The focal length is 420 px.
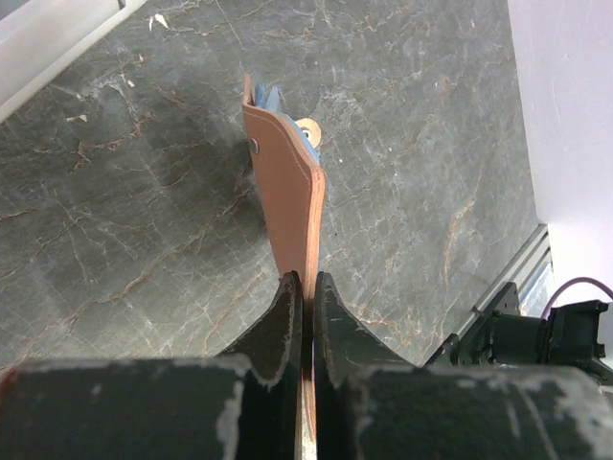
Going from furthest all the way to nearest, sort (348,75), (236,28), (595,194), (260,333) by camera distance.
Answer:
(595,194), (348,75), (236,28), (260,333)

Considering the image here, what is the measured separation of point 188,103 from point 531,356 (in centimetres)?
44.8

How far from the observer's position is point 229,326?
25.3 cm

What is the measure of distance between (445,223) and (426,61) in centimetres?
17.3

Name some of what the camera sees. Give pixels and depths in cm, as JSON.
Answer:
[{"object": "card holder", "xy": [291, 182], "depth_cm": 13.2}]

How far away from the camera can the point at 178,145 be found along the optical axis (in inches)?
9.11

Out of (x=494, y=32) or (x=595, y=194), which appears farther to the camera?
(x=595, y=194)

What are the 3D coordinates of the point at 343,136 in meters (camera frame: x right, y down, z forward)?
(0.030, -0.075, 0.331)

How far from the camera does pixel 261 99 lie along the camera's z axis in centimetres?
27.1

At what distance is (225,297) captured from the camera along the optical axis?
0.251m

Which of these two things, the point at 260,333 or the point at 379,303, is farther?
the point at 379,303

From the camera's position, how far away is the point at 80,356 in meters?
0.195

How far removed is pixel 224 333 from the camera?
0.250 m

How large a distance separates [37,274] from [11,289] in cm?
1.1

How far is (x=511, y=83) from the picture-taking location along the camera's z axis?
2.011ft

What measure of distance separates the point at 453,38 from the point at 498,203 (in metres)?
0.225

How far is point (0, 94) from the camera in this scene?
0.145 m

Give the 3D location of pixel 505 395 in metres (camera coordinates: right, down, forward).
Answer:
(0.015, 0.013, 0.031)
